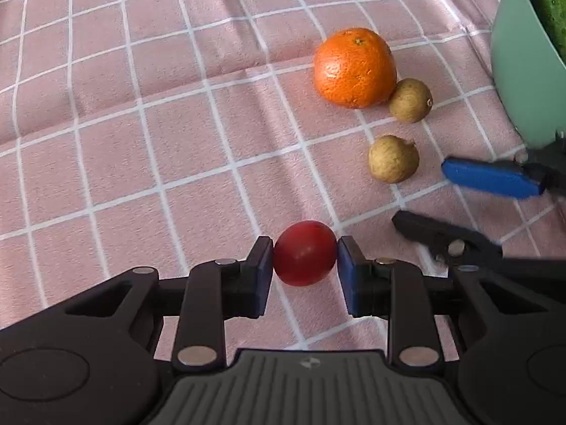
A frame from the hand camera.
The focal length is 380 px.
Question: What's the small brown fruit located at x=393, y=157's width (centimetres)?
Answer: about 2.6 cm

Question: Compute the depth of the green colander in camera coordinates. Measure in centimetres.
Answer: about 18.2 cm

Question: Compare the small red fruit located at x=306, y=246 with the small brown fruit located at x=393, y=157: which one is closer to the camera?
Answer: the small red fruit

